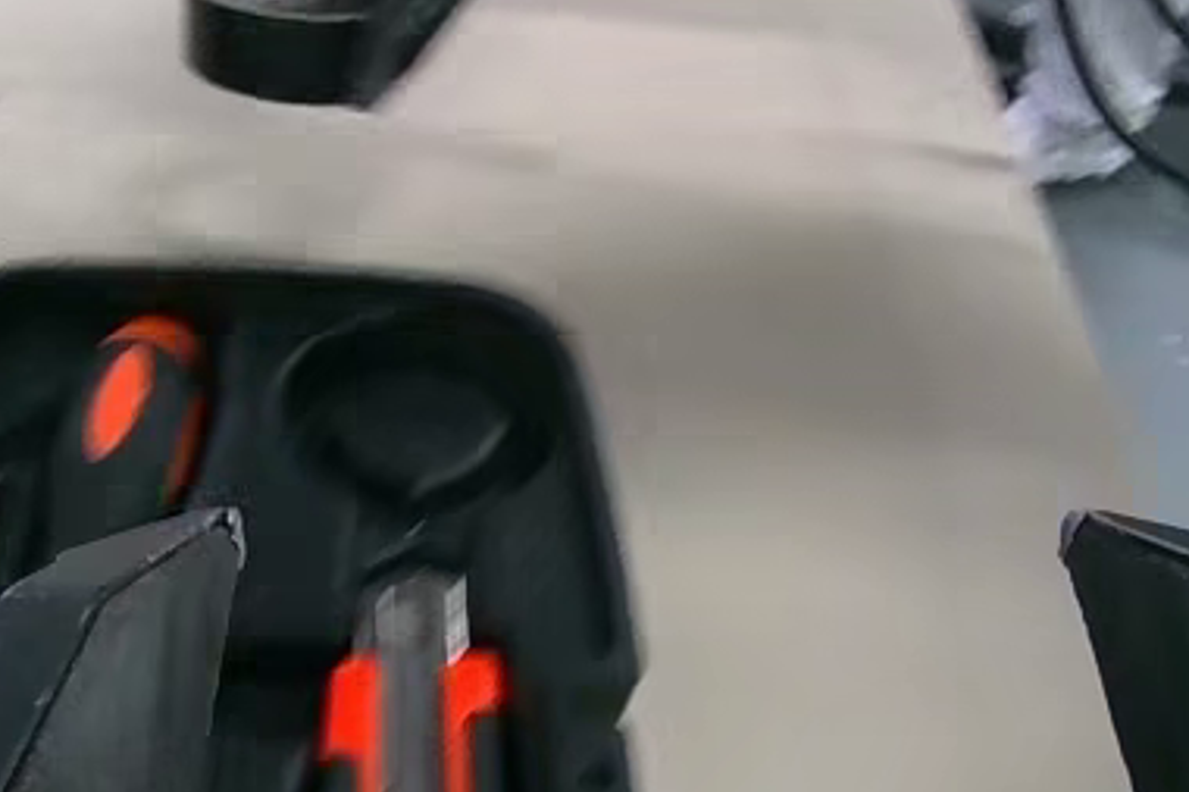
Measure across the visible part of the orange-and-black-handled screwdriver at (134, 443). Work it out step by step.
Real size ≈ 2.5 cm
Endpoints: (65, 423), (197, 462)
Size in pixels = √((197 - 65)² + (462 - 423)²) = 138 px
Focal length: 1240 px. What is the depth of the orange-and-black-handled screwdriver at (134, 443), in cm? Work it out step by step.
Depth = focal length × real size / size in pixels = 1240 × 2.5 / 138 = 22.5 cm
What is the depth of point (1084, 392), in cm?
29.3
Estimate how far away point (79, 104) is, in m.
0.323
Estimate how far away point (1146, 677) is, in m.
0.091
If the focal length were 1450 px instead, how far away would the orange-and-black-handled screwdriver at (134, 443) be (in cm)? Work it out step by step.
Depth = focal length × real size / size in pixels = 1450 × 2.5 / 138 = 26.3 cm
